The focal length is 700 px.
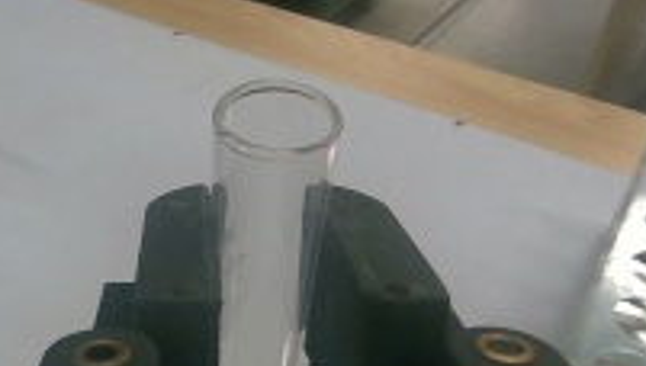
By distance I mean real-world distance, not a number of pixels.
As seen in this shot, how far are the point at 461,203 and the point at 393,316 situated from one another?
29.0 centimetres

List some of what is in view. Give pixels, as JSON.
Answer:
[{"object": "clear uncapped glass tube", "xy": [265, 290]}]

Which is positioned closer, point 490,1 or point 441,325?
point 441,325

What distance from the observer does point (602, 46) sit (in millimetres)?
1590

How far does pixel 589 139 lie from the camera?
0.44 metres

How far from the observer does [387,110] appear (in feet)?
1.38

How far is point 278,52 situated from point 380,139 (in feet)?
0.46

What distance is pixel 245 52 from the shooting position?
463 mm

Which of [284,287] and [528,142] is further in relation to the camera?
[528,142]

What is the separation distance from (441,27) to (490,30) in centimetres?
12.9

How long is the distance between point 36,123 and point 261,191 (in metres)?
0.35

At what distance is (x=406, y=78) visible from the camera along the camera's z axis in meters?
0.49

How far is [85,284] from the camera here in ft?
0.98

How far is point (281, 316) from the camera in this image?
89 millimetres

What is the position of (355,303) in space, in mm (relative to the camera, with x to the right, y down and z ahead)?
(3, 14, 80)

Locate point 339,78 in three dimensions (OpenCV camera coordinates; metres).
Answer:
(0.009, -0.068, 0.480)

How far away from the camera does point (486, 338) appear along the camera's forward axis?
0.255 feet

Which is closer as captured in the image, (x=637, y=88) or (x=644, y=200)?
(x=644, y=200)
